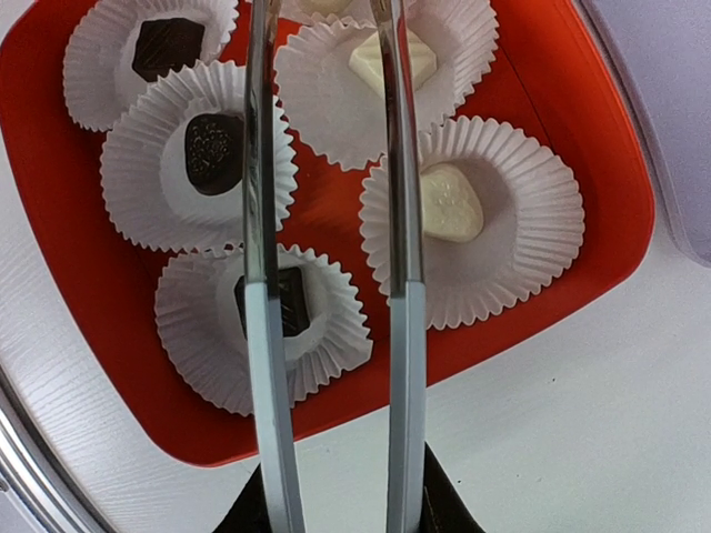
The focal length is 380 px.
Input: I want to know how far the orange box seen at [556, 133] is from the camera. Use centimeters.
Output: Approximately 12.9 cm.
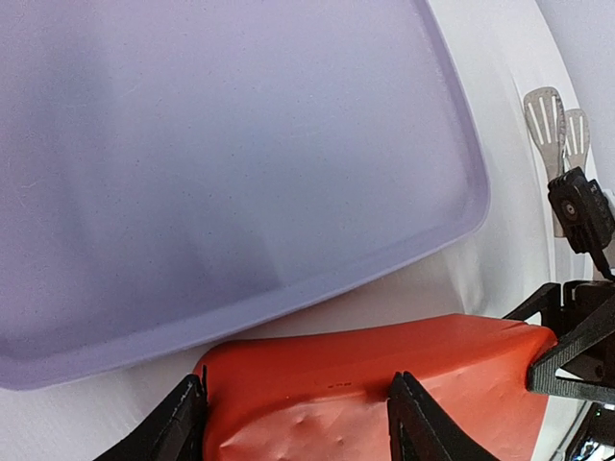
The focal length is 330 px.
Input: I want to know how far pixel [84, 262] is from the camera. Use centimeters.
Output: Approximately 10.0 cm.
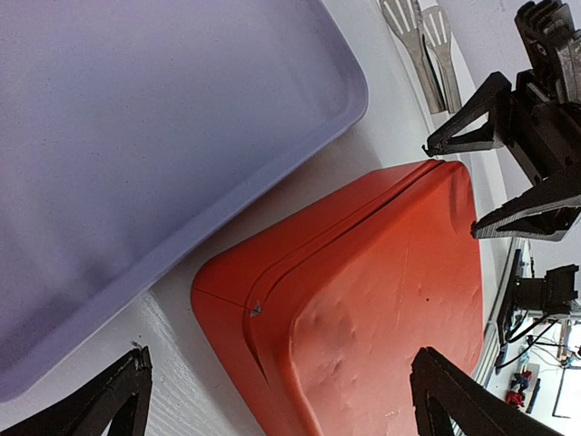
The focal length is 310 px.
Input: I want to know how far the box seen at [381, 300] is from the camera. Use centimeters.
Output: Approximately 12.3 cm.
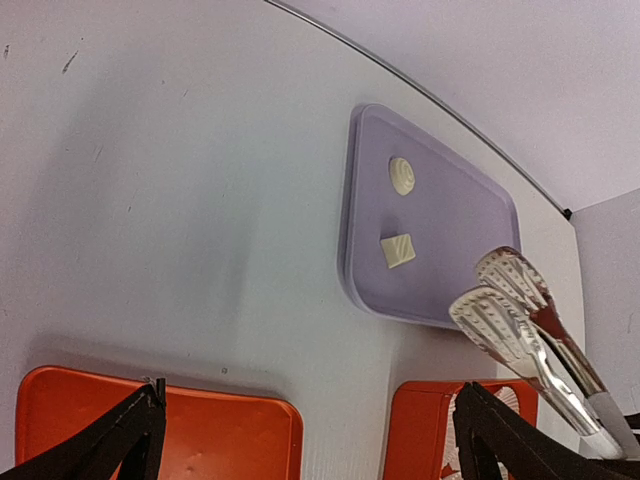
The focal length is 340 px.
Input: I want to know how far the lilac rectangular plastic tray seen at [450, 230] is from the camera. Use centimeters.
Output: Approximately 36.3 cm.
